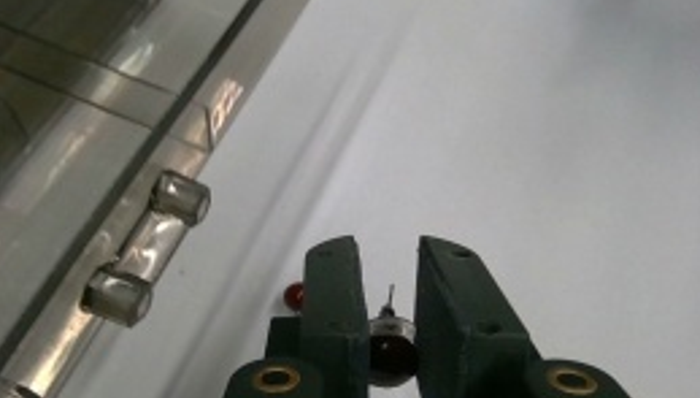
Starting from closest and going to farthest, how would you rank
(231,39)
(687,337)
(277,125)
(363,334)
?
1. (363,334)
2. (231,39)
3. (687,337)
4. (277,125)

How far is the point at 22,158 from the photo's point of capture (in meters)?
0.183

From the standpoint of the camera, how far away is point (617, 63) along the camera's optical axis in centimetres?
23.4

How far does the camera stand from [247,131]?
202 millimetres

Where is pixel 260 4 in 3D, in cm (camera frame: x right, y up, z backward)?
(-2.2, 4.6, -14.5)

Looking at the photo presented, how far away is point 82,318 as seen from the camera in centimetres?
11.3

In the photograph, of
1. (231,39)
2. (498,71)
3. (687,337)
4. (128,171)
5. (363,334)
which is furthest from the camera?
(498,71)

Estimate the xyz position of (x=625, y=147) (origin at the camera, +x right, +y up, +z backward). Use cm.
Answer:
(9.7, 1.8, -21.2)

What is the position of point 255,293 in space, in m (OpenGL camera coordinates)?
(-0.028, -0.028, -0.170)

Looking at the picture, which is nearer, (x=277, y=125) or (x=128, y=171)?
(x=128, y=171)

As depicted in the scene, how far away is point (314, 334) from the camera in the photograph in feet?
0.254

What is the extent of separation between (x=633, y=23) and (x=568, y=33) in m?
0.030

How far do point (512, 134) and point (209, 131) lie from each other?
113 millimetres

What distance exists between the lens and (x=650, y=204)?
19.9 centimetres

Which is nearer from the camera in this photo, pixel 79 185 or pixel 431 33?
pixel 79 185

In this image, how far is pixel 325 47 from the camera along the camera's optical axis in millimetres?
226

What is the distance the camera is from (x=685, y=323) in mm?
176

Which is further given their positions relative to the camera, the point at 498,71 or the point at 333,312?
the point at 498,71

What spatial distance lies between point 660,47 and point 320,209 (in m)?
0.157

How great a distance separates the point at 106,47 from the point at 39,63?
0.044 meters

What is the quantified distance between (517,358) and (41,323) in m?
0.079

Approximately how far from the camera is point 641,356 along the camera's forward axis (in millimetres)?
170

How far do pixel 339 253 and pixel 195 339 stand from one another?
7.5 centimetres
